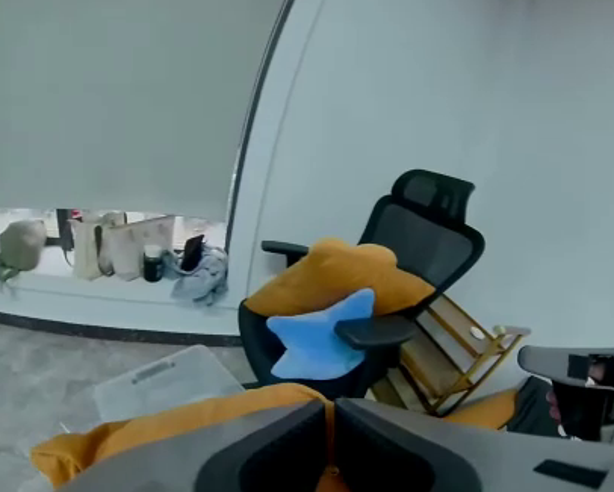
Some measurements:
Am I right that point <155, 308> is closer to the camera than point <347, 330>, or not?
A. No
B. Yes

A. No

Work out how far point <155, 308> is from point <350, 200>.
A. 258.7 centimetres
B. 100.3 centimetres
C. 161.1 centimetres

B. 100.3 centimetres

How far from the camera would you say point <223, 324> is?
A. 106.5 centimetres
B. 50.0 centimetres
C. 23.4 centimetres

A. 106.5 centimetres

Please tell me the depth of point <395, 229> as seen from the camera.
A. 197.4 centimetres
B. 133.1 centimetres
C. 89.8 centimetres

C. 89.8 centimetres

In this picture, how far from the camera is point <251, 253>?
A. 199.3 centimetres
B. 22.8 centimetres
C. 46.9 centimetres
D. 96.7 centimetres

D. 96.7 centimetres

i need the depth for point <232, 370>
A. 49.3 centimetres
B. 100.9 centimetres
C. 24.1 centimetres

B. 100.9 centimetres

what depth is point <350, 200> at
A. 97.9 centimetres
B. 176.1 centimetres

A. 97.9 centimetres

